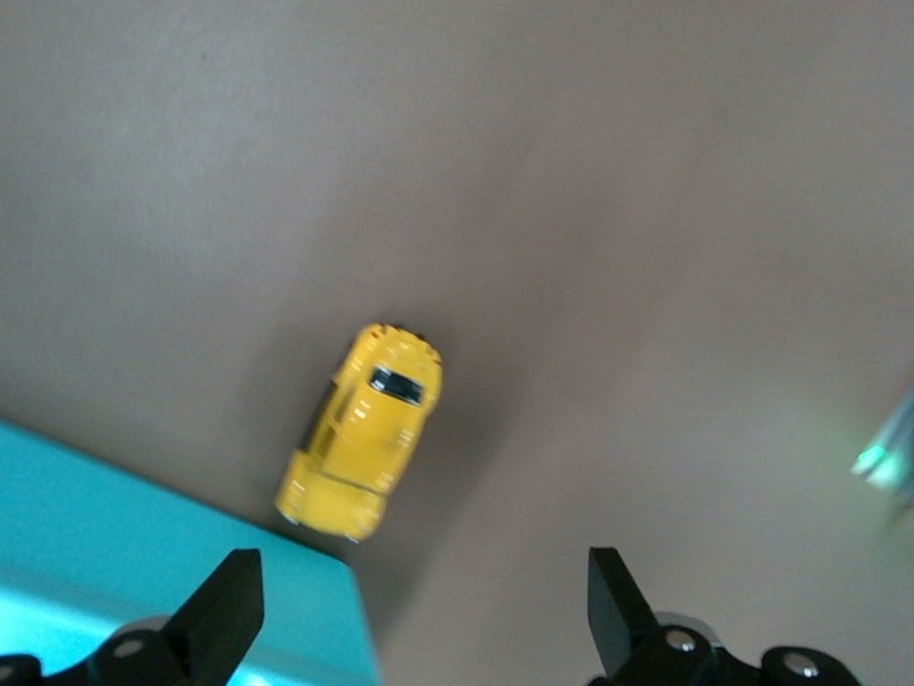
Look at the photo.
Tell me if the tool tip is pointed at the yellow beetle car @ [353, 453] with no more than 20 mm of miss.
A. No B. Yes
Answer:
A. No
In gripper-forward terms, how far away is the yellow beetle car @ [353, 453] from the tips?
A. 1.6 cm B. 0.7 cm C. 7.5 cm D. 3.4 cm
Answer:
C. 7.5 cm
